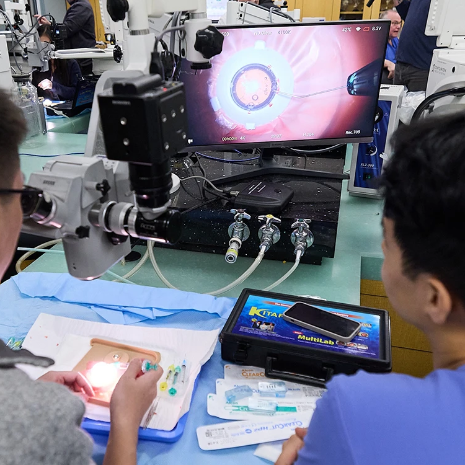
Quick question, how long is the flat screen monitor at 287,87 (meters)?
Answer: Tip to tip, the flat screen monitor at 287,87 measures about 0.48 m.
